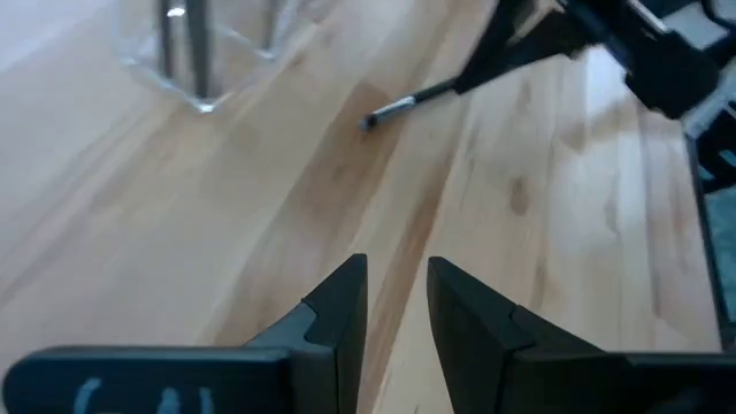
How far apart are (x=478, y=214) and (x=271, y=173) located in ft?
0.479

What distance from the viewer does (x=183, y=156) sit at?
18.6 cm

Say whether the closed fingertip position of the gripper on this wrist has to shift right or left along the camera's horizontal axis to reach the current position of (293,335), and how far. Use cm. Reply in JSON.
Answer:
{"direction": "left", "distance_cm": 2.3}

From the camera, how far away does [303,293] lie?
0.187m

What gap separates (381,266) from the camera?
0.213 metres

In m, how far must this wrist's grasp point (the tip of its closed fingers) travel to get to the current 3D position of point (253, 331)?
0.094

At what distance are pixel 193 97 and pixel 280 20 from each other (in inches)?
3.63

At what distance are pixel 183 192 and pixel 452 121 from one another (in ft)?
0.659

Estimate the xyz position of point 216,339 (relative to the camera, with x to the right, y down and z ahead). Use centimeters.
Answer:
(-6.7, 5.6, 16.1)

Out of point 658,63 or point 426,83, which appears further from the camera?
point 426,83

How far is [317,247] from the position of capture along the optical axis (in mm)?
200

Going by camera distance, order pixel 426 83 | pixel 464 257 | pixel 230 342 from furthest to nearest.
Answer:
pixel 426 83 > pixel 464 257 > pixel 230 342

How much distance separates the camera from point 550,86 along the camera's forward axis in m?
0.385

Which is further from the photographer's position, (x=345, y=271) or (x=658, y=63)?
(x=658, y=63)

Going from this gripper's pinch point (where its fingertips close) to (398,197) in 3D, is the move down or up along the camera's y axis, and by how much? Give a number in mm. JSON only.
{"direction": "up", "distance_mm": 28}

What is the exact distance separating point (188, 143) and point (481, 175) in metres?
0.200

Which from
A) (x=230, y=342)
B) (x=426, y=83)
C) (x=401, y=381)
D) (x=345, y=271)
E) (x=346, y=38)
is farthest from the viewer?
(x=426, y=83)

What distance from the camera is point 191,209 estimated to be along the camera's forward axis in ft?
0.583

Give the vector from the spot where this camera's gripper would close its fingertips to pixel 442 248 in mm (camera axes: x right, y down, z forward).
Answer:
(35, 5, 128)

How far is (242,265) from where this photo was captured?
17.8cm

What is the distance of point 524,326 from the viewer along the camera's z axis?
0.218 feet

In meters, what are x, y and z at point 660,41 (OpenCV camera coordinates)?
(0.155, -0.090, 0.197)

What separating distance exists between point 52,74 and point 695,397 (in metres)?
0.242

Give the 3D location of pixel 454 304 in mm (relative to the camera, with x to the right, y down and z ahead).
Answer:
(19, 21, 83)

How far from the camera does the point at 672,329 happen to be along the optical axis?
317mm

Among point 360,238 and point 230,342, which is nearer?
point 230,342

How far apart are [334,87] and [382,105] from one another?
37mm
